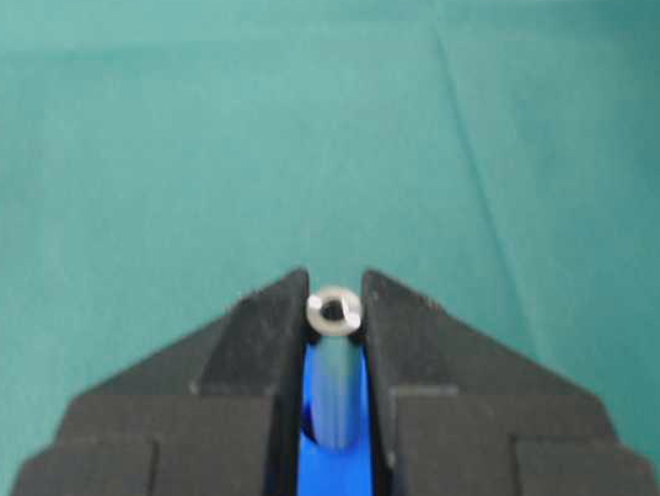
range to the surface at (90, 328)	25.4 centimetres
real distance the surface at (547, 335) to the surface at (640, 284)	3.9 centimetres
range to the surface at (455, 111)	30.8 centimetres
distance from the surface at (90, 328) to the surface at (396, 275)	10.1 centimetres
